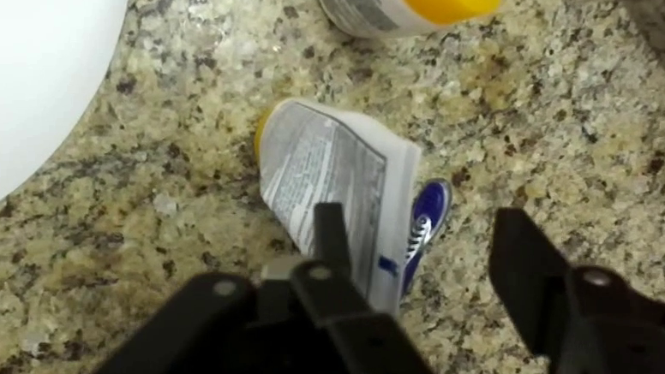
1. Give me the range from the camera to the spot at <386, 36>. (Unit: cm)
~25.8 cm
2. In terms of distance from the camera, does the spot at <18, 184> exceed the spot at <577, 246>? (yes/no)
no
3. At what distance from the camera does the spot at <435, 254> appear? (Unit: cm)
~33.2 cm
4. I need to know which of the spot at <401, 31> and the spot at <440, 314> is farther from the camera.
the spot at <440, 314>
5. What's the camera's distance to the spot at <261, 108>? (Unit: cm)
~29.3 cm
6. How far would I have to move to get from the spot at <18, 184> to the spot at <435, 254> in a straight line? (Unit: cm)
~20.4 cm
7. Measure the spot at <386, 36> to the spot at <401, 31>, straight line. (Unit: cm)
~2.3 cm
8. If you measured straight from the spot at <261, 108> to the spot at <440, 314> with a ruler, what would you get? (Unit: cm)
~14.6 cm
